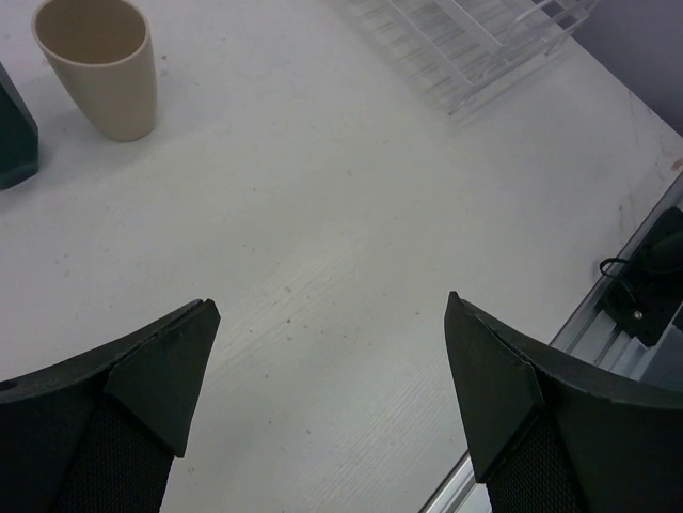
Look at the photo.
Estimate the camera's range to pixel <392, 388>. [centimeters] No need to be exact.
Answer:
37
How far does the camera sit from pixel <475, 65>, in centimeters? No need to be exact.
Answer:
55
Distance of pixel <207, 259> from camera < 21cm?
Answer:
no
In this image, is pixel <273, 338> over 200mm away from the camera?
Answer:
yes
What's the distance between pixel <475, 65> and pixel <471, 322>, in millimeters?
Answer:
527
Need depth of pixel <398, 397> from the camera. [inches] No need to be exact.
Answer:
14
